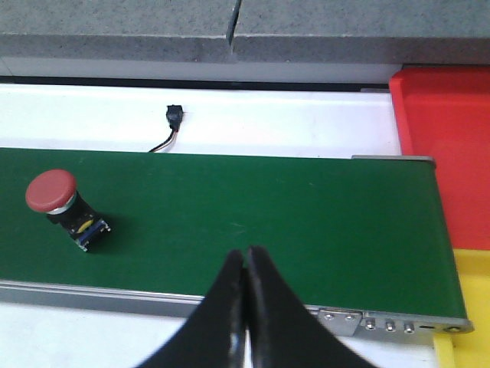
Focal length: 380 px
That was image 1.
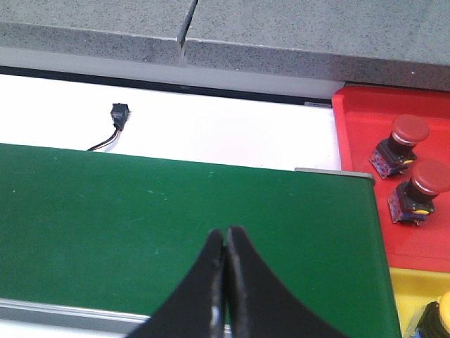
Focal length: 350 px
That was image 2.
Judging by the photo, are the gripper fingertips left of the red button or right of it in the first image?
right

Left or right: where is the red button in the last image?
right

